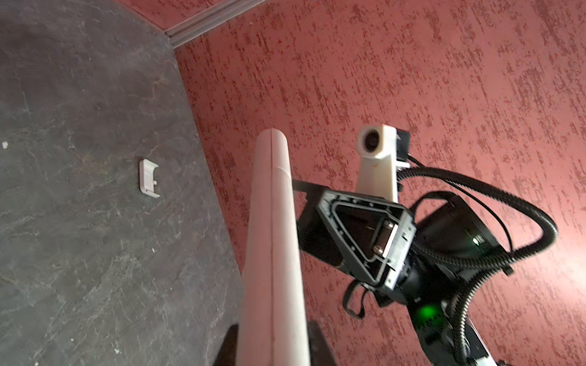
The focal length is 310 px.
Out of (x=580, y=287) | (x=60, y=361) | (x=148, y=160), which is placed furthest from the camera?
(x=580, y=287)

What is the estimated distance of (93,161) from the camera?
409 mm

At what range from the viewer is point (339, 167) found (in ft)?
2.480

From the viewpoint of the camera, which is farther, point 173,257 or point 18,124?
point 173,257

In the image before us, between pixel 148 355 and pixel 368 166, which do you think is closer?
pixel 368 166

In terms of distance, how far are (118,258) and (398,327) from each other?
62.7 centimetres

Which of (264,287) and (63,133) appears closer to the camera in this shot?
(264,287)

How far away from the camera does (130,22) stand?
0.588 meters

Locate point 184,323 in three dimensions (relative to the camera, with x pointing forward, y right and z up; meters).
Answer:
(0.502, -0.173, -0.207)

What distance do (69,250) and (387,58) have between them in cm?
68.8

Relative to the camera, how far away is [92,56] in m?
0.460

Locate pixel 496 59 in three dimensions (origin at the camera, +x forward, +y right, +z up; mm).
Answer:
(680, 429, 247)

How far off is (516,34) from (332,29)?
0.381 m

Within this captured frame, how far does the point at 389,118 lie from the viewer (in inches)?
28.67

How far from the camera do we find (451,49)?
2.274 feet

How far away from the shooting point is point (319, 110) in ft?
2.469

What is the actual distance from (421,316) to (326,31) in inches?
24.01

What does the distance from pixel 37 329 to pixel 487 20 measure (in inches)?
34.88

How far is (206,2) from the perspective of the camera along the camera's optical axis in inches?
28.41

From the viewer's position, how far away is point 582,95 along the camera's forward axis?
66.0 cm

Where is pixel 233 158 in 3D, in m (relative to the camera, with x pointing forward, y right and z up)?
(0.800, -0.156, 0.062)

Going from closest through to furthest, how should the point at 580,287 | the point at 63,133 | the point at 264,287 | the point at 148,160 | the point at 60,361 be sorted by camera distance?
the point at 264,287 → the point at 60,361 → the point at 63,133 → the point at 148,160 → the point at 580,287

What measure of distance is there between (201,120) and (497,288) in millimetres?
777
